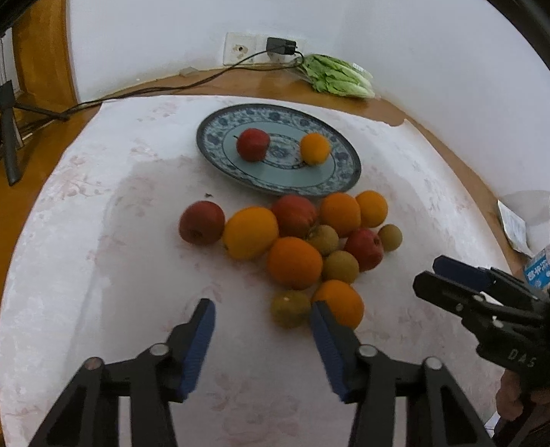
1. Tell me if the plate at (x=347, y=156) is farther away than pixel (x=317, y=226). (yes/no)
Yes
2. Tell me if pixel (x=87, y=169) is farther away than the counter at (x=79, y=274). (yes/no)
Yes
3. Tell me if pixel (x=429, y=112) is farther away than pixel (x=232, y=85). (yes/no)
Yes
4. Tell me if pixel (x=415, y=352) is farther away than pixel (x=432, y=204). (yes/no)
No
5. How far does the plate at (x=347, y=156) sit from the counter at (x=79, y=274) in cm?
I get 28.1 cm.
6. From the camera, how far is pixel (x=225, y=234) in cm?
14.4 cm from the camera.
7. What's the length of the vector from pixel (x=225, y=234) to pixel (x=232, y=85) in cm?
I get 36.3 cm.
